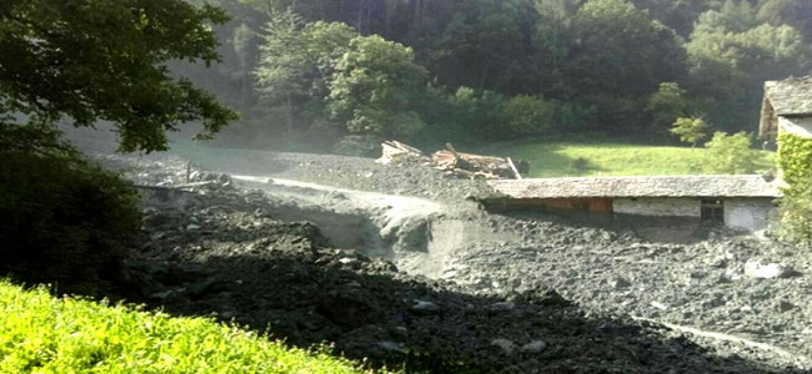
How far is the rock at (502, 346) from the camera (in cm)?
1087.5
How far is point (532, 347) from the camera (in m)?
10.91
